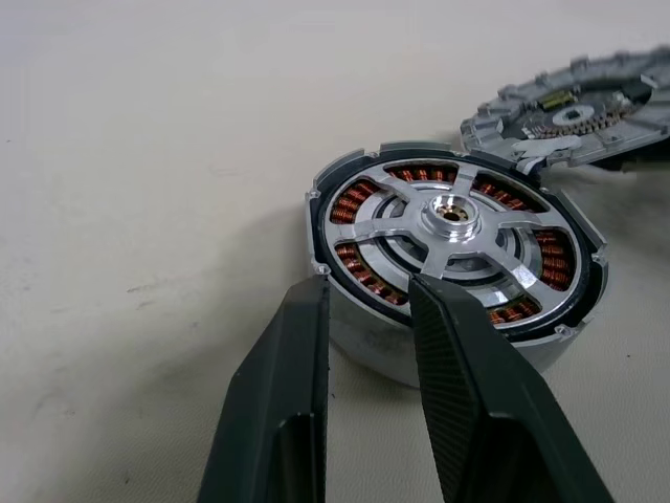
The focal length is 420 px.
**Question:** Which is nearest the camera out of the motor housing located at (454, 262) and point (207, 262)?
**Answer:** The motor housing located at (454, 262).

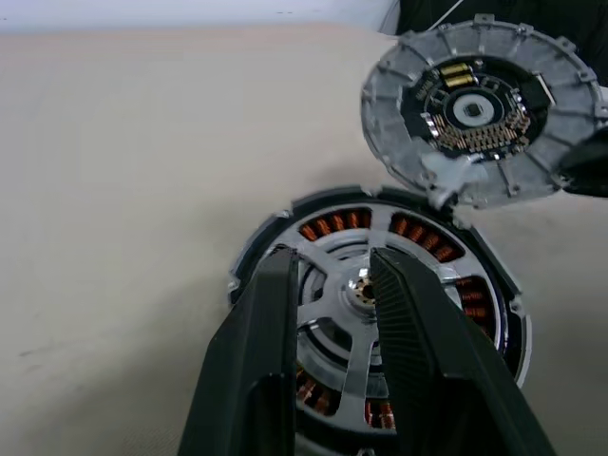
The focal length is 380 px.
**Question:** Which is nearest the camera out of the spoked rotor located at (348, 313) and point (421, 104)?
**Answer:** The spoked rotor located at (348, 313).

